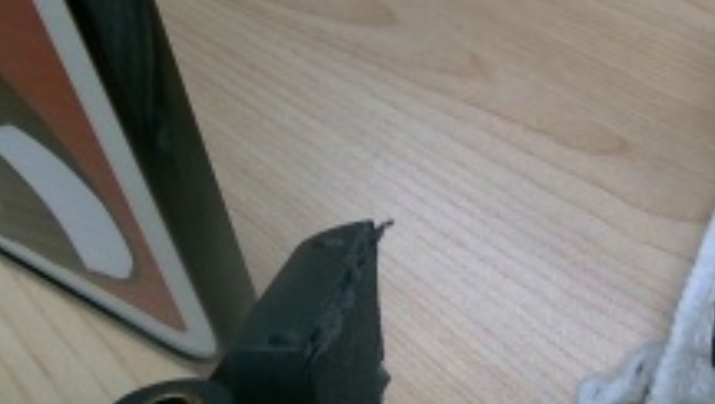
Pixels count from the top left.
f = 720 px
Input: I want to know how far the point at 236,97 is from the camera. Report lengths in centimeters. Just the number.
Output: 22.7
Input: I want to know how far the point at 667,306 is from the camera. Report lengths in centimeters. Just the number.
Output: 15.9
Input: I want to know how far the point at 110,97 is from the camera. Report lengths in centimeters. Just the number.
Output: 12.3
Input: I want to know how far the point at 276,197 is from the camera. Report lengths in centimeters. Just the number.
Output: 20.6
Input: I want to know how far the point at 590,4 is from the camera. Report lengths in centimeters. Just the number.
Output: 20.6
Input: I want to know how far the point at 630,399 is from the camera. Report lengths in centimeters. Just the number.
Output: 14.8
